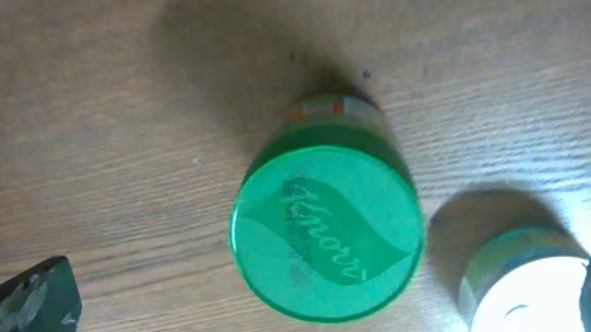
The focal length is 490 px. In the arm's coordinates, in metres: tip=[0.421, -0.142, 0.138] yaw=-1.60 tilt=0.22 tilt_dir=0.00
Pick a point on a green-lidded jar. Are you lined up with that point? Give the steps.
Green-lidded jar: pixel (328, 218)
Going straight down, the gripper lands at: (334, 173)
Offset right in the picture ≈ -0.002 m
Offset up in the picture ≈ -0.016 m
Picture right, in the arm's axes = (cos(yaw), sin(yaw)) = (cos(-1.60), sin(-1.60)) = (-0.029, -1.000)
Picture up, in the arm's axes = (-sin(yaw), cos(yaw)) = (1.000, -0.029)
Move = offset right * picture right + offset up * picture up = -0.002 * (-0.029, -1.000) + (-0.016) * (1.000, -0.029) = (-0.016, 0.002) m
New position = tip + move = (0.421, -0.142) + (-0.016, 0.002) = (0.405, -0.140) m
Length of the move = sqrt((-0.016)^2 + 0.002^2) = 0.016 m
Lined up (within 0.02 m)? 0.016 < 0.02, so yes
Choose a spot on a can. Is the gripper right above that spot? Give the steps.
Can: pixel (519, 295)
Going straight down, the gripper lands at: (334, 173)
Offset right in the picture ≈ 0.086 m
Offset up in the picture ≈ -0.078 m
Picture right, in the arm's axes = (cos(yaw), sin(yaw)) = (cos(-1.60), sin(-1.60)) = (-0.029, -1.000)
Picture up, in the arm's axes = (-sin(yaw), cos(yaw)) = (1.000, -0.029)
Move = offset right * picture right + offset up * picture up = 0.086 * (-0.029, -1.000) + (-0.078) * (1.000, -0.029) = (-0.080, -0.084) m
New position = tip + move = (0.421, -0.142) + (-0.080, -0.084) = (0.341, -0.226) m
Length of the move = sqrt((-0.080)^2 + (-0.084)^2) = 0.116 m
Lined up (within 0.02 m)? 0.116 >= 0.02, so no
